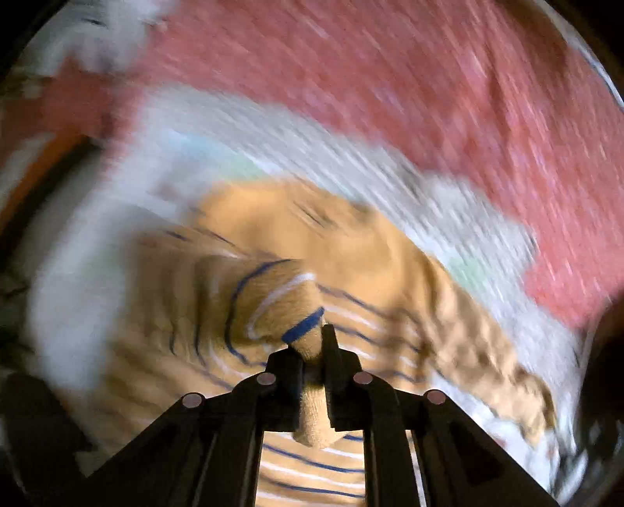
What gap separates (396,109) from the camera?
0.873ft

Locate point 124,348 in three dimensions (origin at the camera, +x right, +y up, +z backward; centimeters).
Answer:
(-20.9, -9.2, -20.1)

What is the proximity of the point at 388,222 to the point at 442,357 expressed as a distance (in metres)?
0.197

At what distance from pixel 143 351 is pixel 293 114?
0.375 m

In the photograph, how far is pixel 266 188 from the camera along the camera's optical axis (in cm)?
32.3

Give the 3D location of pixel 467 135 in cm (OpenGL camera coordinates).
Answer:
(21.6, 18.1, -24.1)

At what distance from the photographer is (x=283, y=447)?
17.7cm

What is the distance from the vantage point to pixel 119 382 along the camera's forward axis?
0.179 m

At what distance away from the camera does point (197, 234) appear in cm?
27.5

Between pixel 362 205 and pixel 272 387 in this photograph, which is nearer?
pixel 272 387

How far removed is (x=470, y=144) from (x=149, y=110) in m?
0.576

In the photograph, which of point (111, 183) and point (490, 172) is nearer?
point (490, 172)

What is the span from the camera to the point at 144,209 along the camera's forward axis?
1.058 feet

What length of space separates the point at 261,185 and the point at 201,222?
0.332 ft

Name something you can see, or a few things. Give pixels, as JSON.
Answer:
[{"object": "striped yellow garment", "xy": [272, 296]}]

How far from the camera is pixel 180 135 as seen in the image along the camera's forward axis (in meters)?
0.357

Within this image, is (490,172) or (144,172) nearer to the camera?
(490,172)

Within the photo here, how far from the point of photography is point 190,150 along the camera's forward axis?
36.3cm
